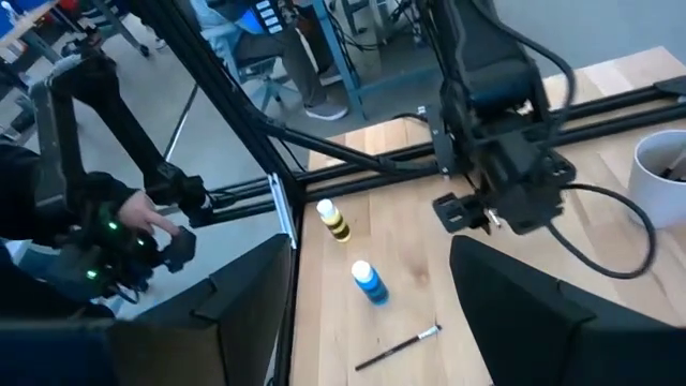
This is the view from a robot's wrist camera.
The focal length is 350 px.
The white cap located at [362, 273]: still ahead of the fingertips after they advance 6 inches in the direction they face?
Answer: Yes.
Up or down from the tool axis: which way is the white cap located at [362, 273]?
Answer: Down.
